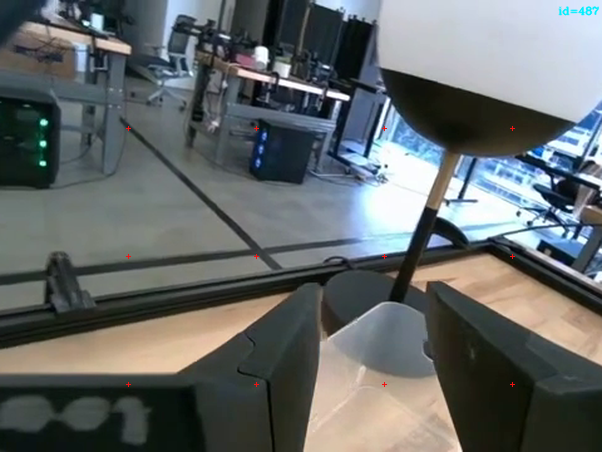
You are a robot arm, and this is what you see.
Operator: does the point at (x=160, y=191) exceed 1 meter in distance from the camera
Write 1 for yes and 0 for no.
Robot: 1
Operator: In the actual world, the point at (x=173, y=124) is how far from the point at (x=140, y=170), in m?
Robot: approx 1.60 meters
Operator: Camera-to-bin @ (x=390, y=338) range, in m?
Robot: Approximately 0.35 meters.
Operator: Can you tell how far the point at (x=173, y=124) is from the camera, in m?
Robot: It's 4.57 meters away.
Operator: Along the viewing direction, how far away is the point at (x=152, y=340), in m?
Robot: Somewhere near 0.34 meters.
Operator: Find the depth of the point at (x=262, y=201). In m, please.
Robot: Its depth is about 3.19 meters.
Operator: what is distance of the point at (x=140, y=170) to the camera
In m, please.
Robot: It's about 3.14 meters away.
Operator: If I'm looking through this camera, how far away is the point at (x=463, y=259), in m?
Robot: It's roughly 0.69 meters from the lens.
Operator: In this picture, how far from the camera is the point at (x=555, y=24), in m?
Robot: The camera is 0.24 meters from the point at (x=555, y=24).
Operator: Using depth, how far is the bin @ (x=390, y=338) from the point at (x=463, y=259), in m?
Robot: I'd say 0.39 meters.
